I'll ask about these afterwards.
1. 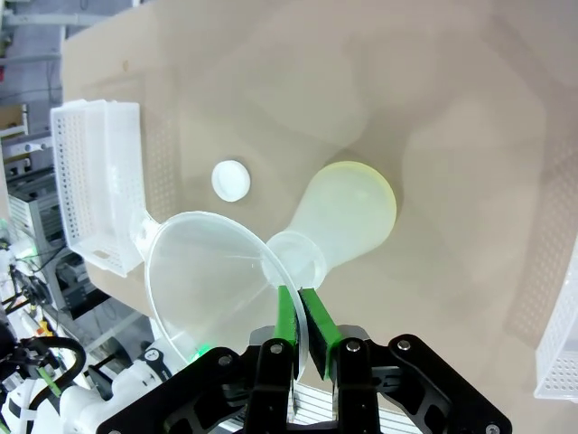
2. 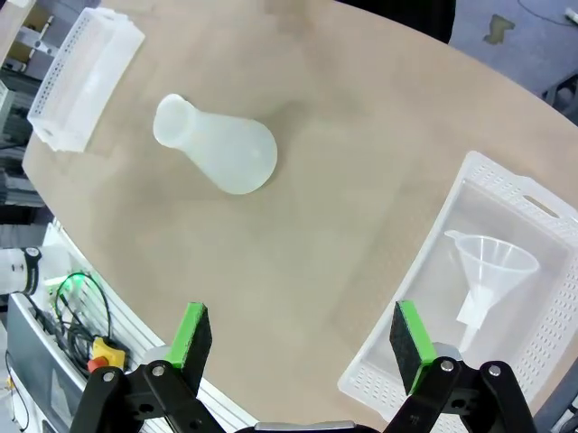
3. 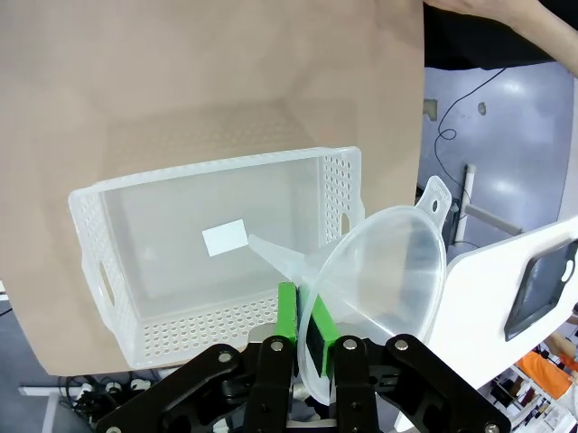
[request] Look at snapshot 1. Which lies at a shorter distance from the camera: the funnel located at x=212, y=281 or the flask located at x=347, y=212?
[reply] Of the flask located at x=347, y=212 and the funnel located at x=212, y=281, the one nearer the lens is the funnel.
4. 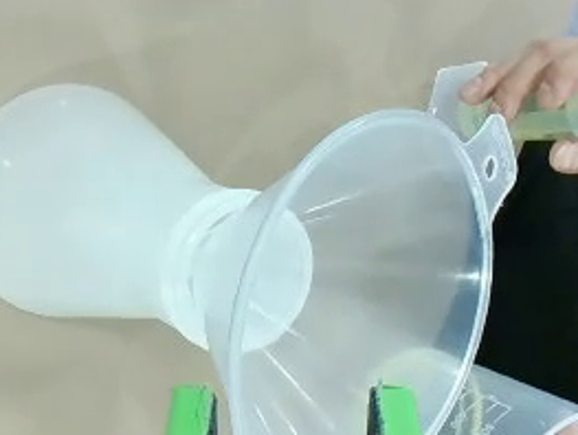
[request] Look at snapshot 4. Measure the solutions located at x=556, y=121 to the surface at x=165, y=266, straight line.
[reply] The estimated distance from the surface at x=165, y=266 to the solutions located at x=556, y=121 is 29.3 cm.
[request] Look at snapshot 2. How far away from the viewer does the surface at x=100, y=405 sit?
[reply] In camera coordinates, the surface at x=100, y=405 has a depth of 7.9 cm.
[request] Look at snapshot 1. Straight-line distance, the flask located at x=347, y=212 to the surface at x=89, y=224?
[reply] The distance of the flask located at x=347, y=212 from the surface at x=89, y=224 is about 57.8 cm.
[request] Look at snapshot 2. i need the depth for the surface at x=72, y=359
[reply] The depth of the surface at x=72, y=359 is 70.5 cm.
